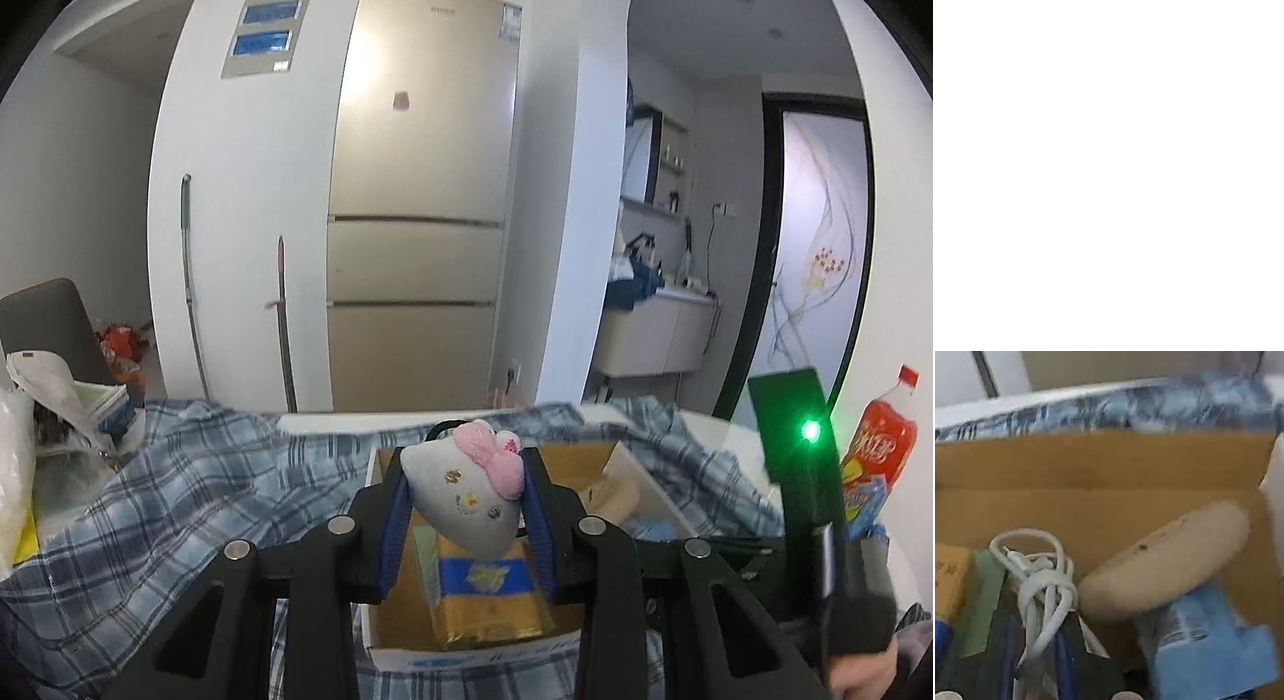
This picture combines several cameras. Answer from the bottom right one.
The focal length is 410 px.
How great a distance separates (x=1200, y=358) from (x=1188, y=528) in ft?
3.183

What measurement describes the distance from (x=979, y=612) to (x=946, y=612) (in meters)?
0.018

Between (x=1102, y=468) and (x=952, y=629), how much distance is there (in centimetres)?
13.5

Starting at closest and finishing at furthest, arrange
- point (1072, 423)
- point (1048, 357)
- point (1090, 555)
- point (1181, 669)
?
1. point (1181, 669)
2. point (1090, 555)
3. point (1072, 423)
4. point (1048, 357)

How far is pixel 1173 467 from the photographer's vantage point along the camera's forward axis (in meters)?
0.238

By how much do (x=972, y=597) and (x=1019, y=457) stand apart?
0.112 m

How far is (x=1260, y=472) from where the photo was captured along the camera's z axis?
23.3 cm

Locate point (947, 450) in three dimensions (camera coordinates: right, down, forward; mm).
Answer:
(-105, -50, 249)

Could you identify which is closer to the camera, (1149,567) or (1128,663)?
(1149,567)

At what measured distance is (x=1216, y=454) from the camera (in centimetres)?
22.9

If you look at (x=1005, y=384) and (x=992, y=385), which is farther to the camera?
(x=1005, y=384)

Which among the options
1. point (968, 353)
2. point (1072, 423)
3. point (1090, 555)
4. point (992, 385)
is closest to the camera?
point (1090, 555)

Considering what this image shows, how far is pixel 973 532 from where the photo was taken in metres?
0.242

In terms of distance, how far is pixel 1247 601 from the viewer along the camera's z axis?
194mm

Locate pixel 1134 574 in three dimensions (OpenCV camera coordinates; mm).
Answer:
(9, 16, 139)

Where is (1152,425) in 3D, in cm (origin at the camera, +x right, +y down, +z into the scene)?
(3.2, -7.0, 28.4)

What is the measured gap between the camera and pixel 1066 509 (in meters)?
0.247

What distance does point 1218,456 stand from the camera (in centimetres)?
23.0

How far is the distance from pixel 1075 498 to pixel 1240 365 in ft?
5.191

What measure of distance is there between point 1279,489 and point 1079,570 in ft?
0.389

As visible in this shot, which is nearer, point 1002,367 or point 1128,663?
point 1128,663

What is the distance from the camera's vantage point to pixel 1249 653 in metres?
0.123

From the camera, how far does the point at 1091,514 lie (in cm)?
24.2
